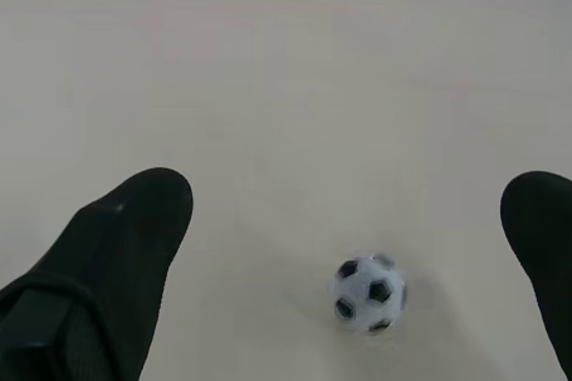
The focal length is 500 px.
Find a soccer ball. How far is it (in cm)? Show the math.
Location: (368, 288)
Opposite edges: (364, 256), (375, 332)
Size in pixels = √((375 - 364)² + (332 - 256)²) = 77 px
True size ≈ 2.3 cm
Depth = focal length × true size / size in pixels = 500 × 2.3 / 77 = 14.9 cm
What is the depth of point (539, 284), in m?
0.092
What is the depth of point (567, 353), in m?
0.080
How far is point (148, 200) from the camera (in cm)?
8.6
